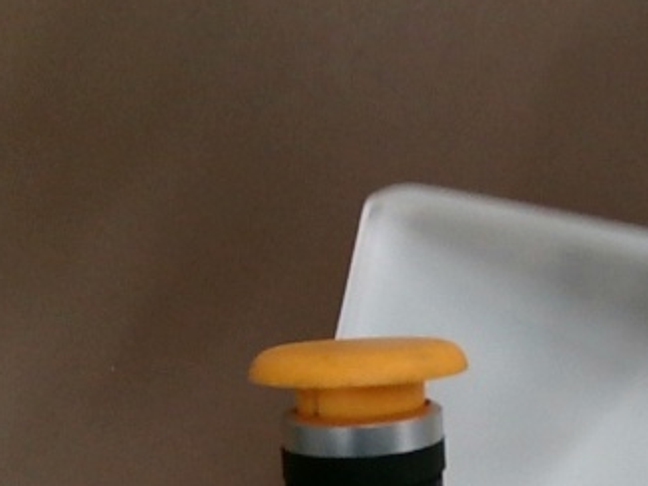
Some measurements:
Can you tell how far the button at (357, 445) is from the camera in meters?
about 0.123 m
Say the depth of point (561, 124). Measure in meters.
about 0.420 m
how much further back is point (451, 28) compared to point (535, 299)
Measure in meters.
about 0.210 m
